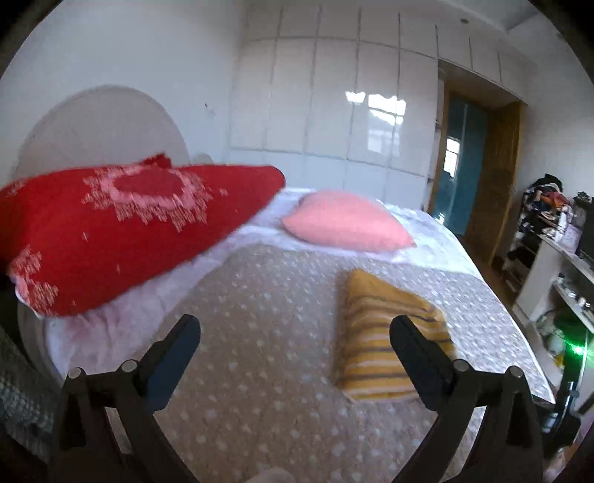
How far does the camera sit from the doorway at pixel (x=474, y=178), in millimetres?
2449 millimetres.
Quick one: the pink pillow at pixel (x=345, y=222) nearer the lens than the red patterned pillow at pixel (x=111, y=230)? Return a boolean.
False
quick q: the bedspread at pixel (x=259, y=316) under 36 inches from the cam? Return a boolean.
True
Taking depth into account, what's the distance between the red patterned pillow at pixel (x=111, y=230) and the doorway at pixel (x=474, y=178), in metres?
3.801 metres.
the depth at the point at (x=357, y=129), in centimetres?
192.0 centimetres.
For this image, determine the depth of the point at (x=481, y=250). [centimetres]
217.3 centimetres.
